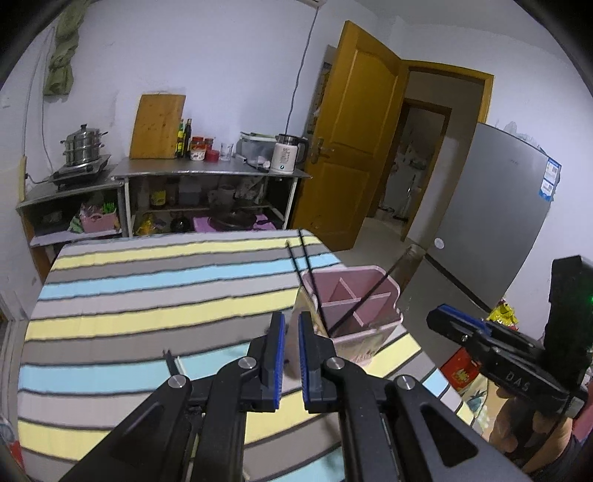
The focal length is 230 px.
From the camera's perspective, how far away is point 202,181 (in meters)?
1.429

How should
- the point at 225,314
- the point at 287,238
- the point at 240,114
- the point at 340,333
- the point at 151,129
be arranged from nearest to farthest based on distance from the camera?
the point at 340,333 < the point at 225,314 < the point at 287,238 < the point at 151,129 < the point at 240,114

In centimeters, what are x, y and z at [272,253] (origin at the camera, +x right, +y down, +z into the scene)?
(-5.5, -1.3, 58.6)

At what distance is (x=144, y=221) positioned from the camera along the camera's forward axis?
1.299 m

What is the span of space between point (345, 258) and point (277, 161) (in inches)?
46.78

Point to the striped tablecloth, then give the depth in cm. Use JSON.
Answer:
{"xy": [148, 297], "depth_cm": 36.0}

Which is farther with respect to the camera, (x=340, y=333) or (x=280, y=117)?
(x=280, y=117)

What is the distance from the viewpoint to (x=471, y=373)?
894mm

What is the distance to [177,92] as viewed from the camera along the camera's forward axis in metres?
1.036

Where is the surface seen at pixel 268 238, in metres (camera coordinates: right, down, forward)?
(-0.072, -0.059, 0.651)

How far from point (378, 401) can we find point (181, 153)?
5.261 ft

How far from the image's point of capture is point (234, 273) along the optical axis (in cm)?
48.2

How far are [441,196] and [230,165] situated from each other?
2540mm

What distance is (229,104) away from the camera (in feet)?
4.167

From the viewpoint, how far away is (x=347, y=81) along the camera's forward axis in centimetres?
118.7

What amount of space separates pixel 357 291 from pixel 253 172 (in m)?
1.070

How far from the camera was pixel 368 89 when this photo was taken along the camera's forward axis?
129.4 centimetres

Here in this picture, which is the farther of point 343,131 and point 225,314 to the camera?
point 343,131
